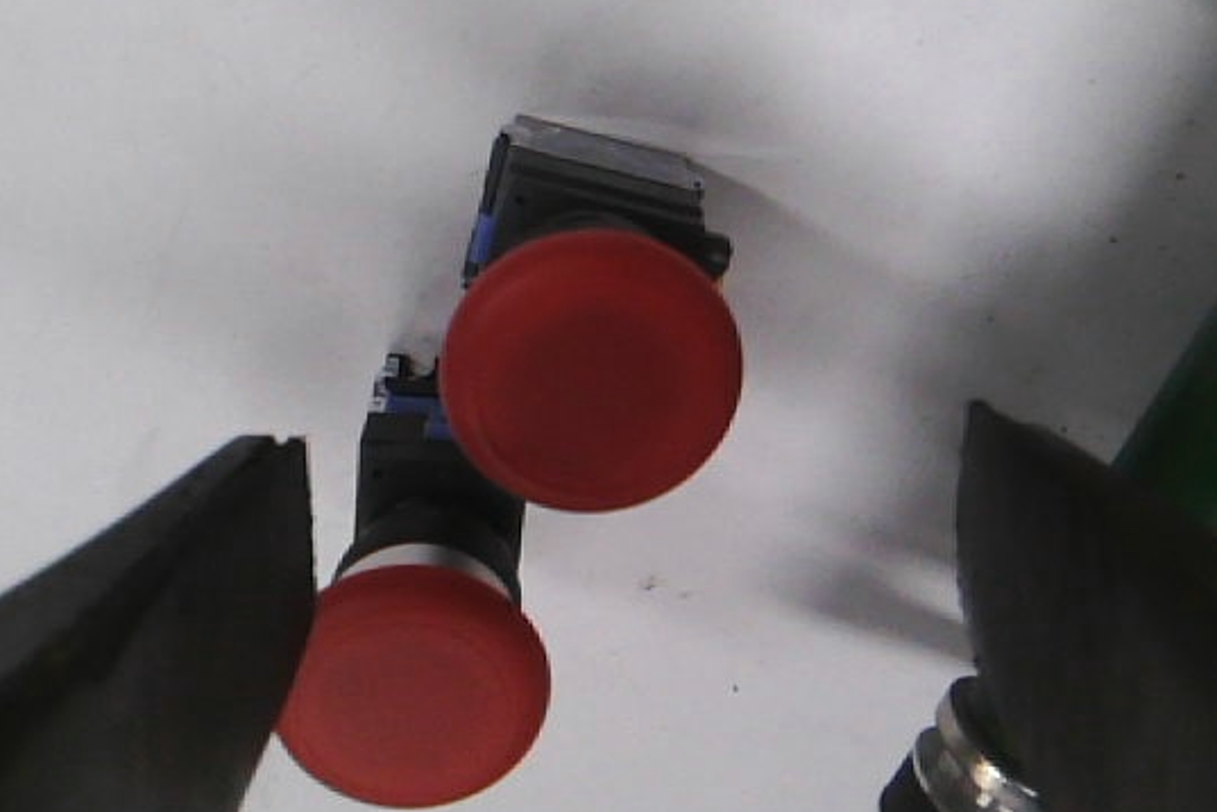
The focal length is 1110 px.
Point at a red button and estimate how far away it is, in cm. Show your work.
Position in the image: (594, 354)
Endpoints: (440, 369), (739, 369)
Size in pixels = 739 - 440 = 299 px
Real size: about 3.8 cm
Distance = focal length * real size / size in pixels = 1110 * 3.8 / 299 = 14.1 cm
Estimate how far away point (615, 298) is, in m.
0.136
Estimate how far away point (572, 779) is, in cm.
25.2
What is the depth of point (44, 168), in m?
0.202
